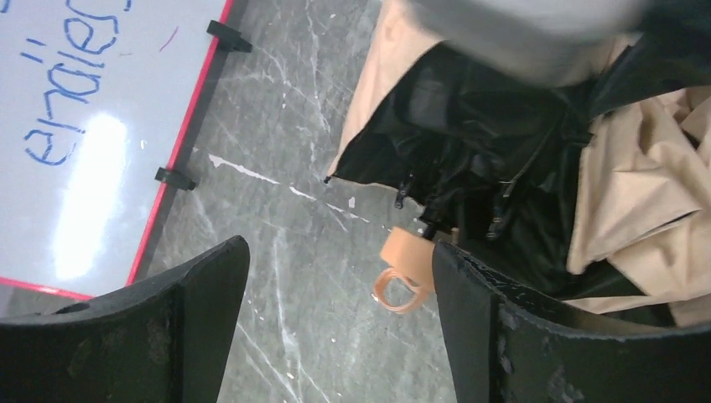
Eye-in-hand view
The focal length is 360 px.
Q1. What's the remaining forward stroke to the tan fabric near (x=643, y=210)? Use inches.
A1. 0.5 inches

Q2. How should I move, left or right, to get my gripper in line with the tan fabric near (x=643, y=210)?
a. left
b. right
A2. b.

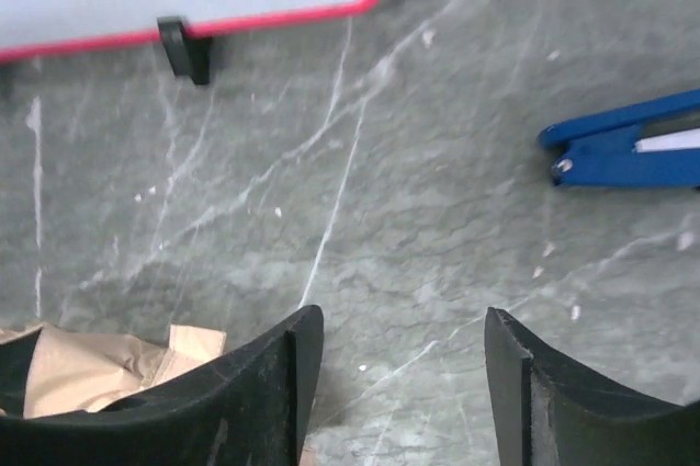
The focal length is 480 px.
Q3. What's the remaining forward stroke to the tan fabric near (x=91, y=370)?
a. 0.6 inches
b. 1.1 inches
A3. b.

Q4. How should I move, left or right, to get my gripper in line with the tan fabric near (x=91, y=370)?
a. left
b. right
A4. a.

